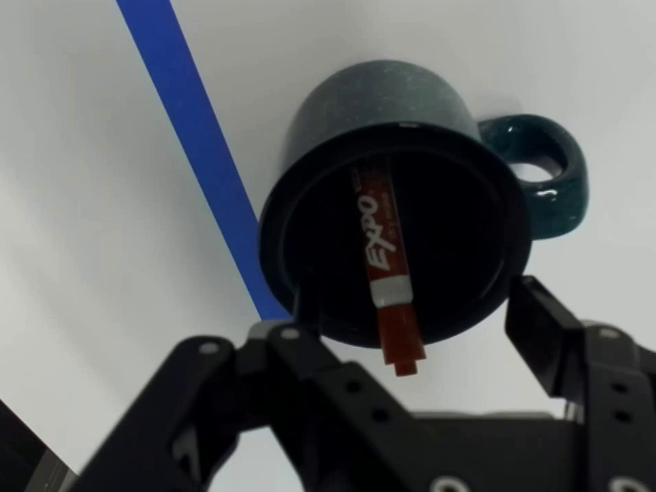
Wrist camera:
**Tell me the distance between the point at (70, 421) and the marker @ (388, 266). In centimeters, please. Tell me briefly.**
The actual distance between the point at (70, 421) and the marker @ (388, 266) is close to 34.1cm.

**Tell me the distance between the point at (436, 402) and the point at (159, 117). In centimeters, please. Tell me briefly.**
The actual distance between the point at (436, 402) and the point at (159, 117) is close to 27.3cm.

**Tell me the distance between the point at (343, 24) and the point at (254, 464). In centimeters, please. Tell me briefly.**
The actual distance between the point at (343, 24) and the point at (254, 464) is close to 35.9cm.

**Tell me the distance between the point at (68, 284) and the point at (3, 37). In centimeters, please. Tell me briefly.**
The actual distance between the point at (68, 284) and the point at (3, 37) is close to 15.3cm.

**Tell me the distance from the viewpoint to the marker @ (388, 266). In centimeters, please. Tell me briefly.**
The depth of the marker @ (388, 266) is 20.4cm.

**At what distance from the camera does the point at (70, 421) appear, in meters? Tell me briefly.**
The depth of the point at (70, 421) is 0.409m.

